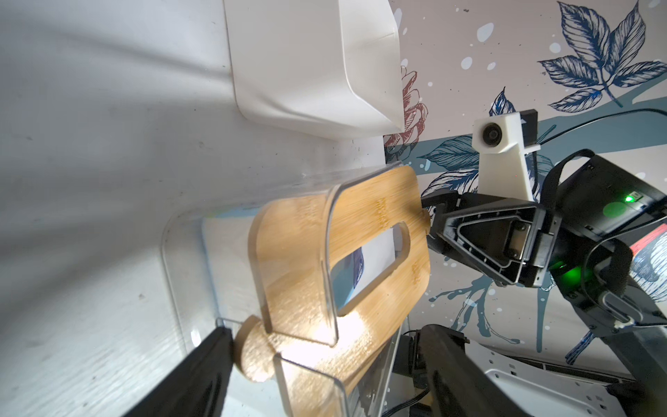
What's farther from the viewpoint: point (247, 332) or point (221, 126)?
Point (221, 126).
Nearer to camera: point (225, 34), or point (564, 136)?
Point (225, 34).
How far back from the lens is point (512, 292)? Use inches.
Roughly 24.7 inches.
